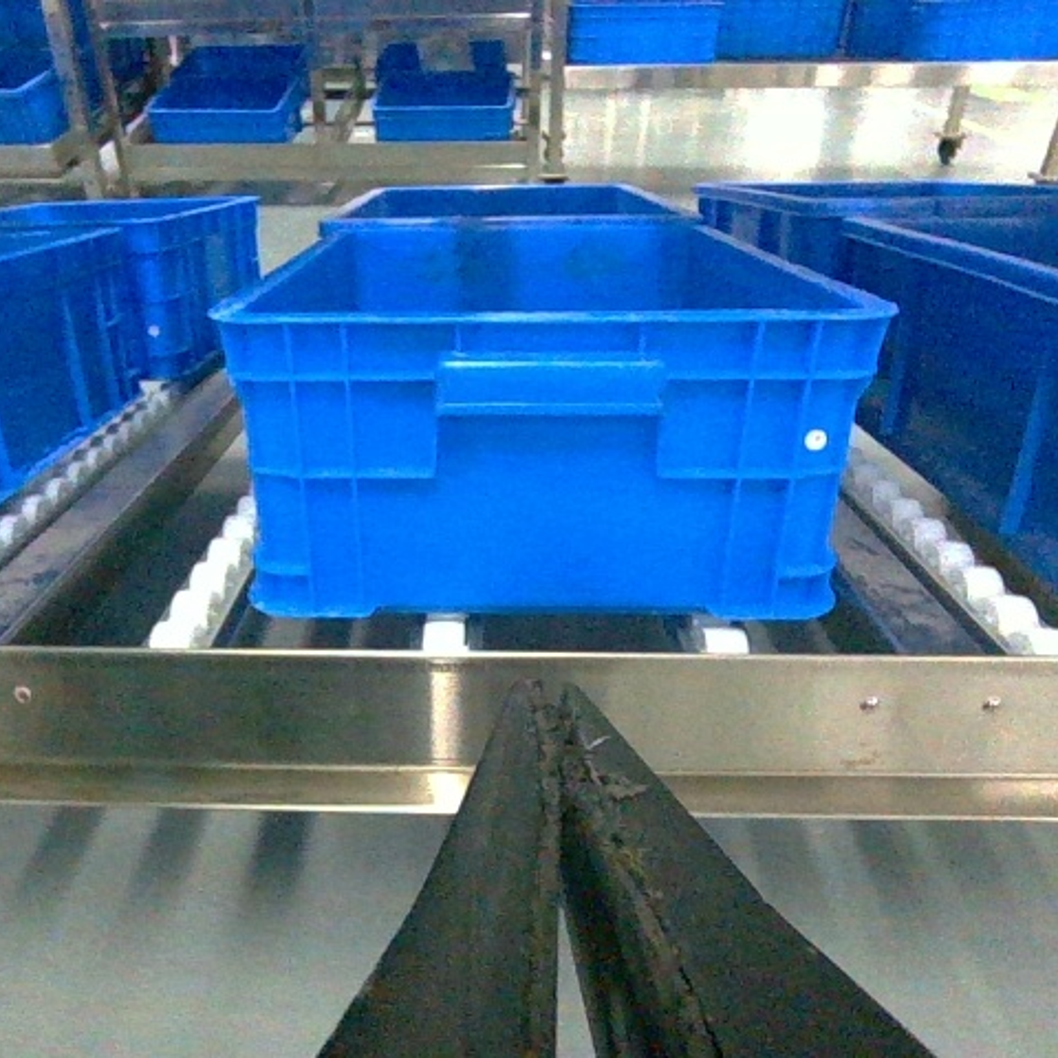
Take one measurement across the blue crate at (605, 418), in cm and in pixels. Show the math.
Actual size ≈ 29.3 cm
Opposite edges: (245, 417), (851, 420)
Apparent size = √((851 - 245)² + (420 - 417)²) = 606 px
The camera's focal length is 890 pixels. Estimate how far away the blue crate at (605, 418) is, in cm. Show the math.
Depth = focal length · actual size / apparent size = 890 · 29.3 / 606 = 43.0 cm
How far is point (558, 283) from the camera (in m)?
0.814
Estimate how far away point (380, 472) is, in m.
0.442
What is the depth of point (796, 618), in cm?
46.8
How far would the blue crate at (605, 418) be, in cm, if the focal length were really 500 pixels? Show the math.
Depth = focal length · actual size / apparent size = 500 · 29.3 / 606 = 24.2 cm
